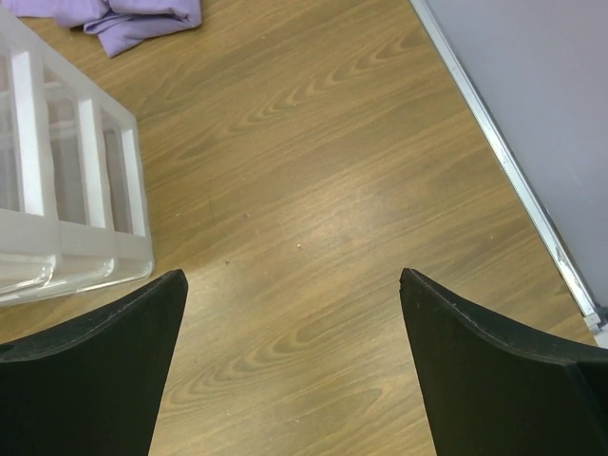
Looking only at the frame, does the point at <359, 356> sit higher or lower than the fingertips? Lower.
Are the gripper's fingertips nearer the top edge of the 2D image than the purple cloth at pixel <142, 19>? No.
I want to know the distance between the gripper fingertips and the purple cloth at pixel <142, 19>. Approximately 35.8 cm.
